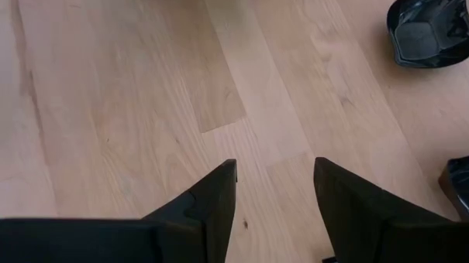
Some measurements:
In the wrist image, what vertical offset does the black plate at (431, 29) have from the end effector's pointing axis? Up 5.8 centimeters
Looking at this frame, should the TCP go left to align with the black plate at (431, 29)? Answer yes or no. No
I need the approach-axis distance from the fingertips to the black plate at (431, 29). 17.4 centimeters
